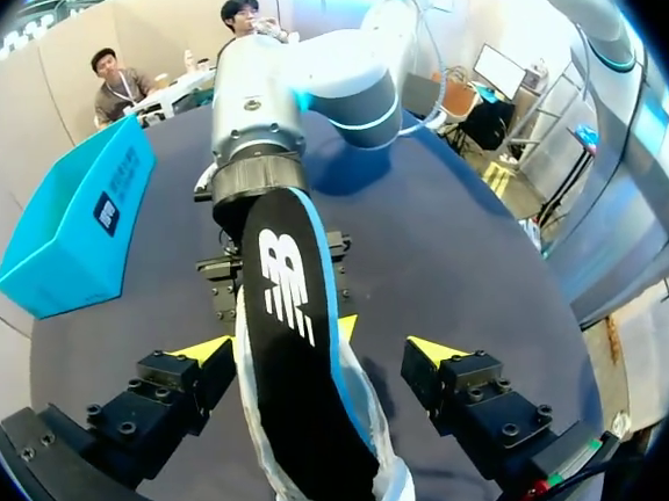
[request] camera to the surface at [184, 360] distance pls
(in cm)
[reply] About 6.9 cm.
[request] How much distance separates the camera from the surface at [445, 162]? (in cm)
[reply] It's roughly 42.3 cm from the lens.
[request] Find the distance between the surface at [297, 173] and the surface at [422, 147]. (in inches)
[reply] Somewhere around 15.5 in.
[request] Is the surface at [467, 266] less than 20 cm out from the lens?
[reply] no
